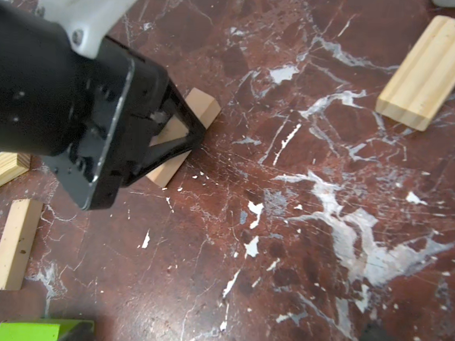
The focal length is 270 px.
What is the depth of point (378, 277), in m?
0.143
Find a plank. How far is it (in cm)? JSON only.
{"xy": [206, 108], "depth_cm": 20.5}
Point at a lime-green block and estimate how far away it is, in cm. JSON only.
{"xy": [23, 340], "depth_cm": 18.2}
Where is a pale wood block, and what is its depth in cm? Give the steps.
Location: (9, 265)
Opposite edges: (0, 240), (30, 249)
Span in pixels = √((30 - 0)² + (249 - 240)²) = 31 px
True span ≈ 2.8 cm
Depth = focal length × true span / span in pixels = 270 × 2.8 / 31 = 24.4 cm
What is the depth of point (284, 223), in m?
0.170
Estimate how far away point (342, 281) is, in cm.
14.9
